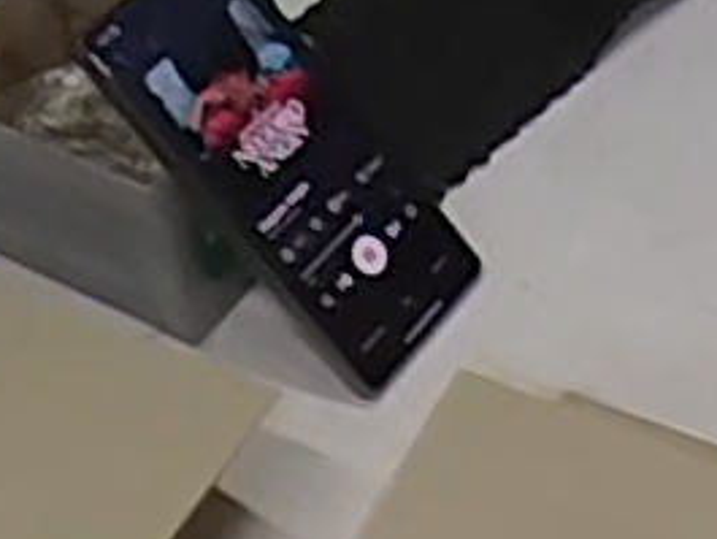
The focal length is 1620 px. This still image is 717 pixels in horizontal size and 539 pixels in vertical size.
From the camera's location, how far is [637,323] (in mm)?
592

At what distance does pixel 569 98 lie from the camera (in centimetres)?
67.9

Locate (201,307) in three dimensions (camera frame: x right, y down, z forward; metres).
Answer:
(-0.058, 0.014, 0.608)

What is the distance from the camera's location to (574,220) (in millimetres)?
626

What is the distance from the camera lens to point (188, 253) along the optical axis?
0.578m

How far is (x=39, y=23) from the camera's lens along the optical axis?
0.676 meters

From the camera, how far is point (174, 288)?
0.595 metres

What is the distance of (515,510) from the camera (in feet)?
1.437

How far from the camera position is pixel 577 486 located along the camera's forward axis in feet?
1.438

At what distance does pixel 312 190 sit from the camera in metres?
0.579
